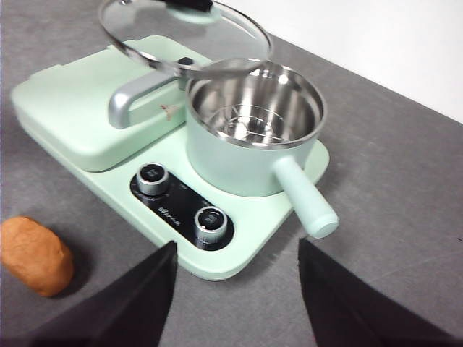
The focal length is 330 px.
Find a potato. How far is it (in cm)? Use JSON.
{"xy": [36, 256], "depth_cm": 30.8}
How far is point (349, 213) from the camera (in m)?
0.450
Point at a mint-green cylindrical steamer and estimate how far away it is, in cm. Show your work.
Pixel: (255, 124)
Endpoints: (189, 161), (311, 147)
Size in the image = √((311 - 189)² + (161 - 147)²) = 123 px
Real size ≈ 14.2 cm
Depth = focal length · real size / size in the image = 330 · 14.2 / 123 = 38.1 cm
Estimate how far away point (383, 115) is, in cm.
61.0
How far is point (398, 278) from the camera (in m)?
0.394
